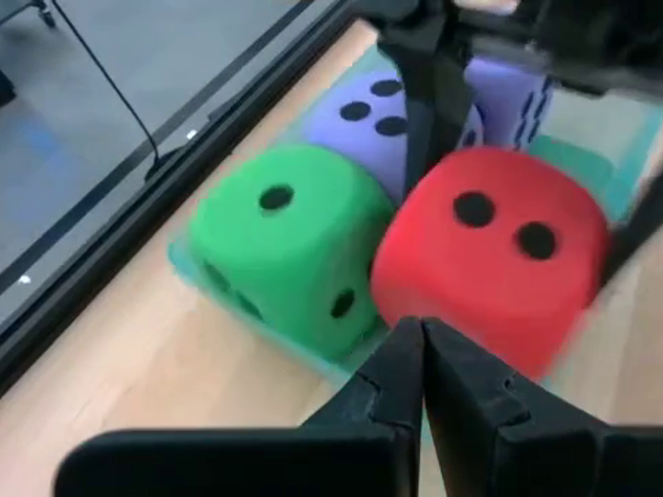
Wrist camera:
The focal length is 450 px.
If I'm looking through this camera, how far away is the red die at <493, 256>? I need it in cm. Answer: ~14.7 centimeters
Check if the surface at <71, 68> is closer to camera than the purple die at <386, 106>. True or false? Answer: false
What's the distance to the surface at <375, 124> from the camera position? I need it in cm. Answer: ~22.4 centimeters
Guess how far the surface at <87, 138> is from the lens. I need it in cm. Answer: ~177.7 centimeters
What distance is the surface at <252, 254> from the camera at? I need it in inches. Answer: ~7.1 inches
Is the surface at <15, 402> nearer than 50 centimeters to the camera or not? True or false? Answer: true
